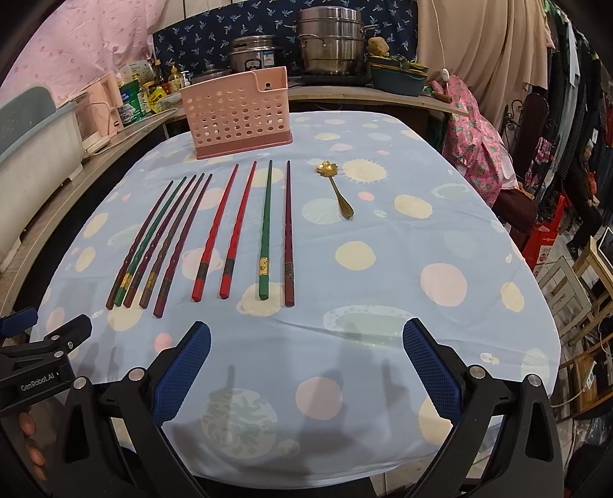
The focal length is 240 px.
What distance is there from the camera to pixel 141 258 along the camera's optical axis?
0.227 metres

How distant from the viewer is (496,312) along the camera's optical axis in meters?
0.156

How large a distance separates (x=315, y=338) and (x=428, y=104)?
85.1 cm

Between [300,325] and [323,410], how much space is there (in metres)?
0.065

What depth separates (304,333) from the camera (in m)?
0.165

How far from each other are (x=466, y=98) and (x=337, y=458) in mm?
1235

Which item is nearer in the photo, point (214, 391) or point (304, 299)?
point (214, 391)

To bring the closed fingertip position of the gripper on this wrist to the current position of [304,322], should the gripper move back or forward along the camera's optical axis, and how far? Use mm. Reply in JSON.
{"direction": "forward", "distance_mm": 41}

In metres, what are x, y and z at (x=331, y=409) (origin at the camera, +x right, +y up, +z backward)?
(0.015, -0.095, -0.127)

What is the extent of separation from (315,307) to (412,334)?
0.288ft

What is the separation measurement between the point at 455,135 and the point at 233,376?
1046mm

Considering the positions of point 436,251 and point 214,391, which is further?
point 436,251

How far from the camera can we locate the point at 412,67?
578 millimetres

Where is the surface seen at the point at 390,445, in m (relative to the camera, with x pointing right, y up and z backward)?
(0.051, -0.117, -0.106)

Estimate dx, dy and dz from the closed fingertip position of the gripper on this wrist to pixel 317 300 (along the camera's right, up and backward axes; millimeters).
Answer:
(6, 3, -53)

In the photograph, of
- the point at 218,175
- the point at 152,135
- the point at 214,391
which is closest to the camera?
the point at 214,391

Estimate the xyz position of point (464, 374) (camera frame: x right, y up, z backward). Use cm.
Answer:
(5.6, -4.2, -6.5)

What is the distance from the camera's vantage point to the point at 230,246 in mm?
222

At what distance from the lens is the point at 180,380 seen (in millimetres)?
75

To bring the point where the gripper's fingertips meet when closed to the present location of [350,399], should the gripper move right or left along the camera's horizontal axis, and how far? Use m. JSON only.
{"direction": "right", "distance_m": 0.026}

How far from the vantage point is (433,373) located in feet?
0.254

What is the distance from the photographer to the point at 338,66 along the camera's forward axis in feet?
2.290

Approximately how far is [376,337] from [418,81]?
3.015 feet

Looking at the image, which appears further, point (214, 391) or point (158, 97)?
point (158, 97)

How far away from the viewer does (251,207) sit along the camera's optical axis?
26.7 centimetres

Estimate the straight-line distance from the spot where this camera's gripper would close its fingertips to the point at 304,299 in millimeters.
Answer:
55

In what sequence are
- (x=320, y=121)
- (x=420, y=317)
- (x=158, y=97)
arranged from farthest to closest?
(x=158, y=97) → (x=320, y=121) → (x=420, y=317)
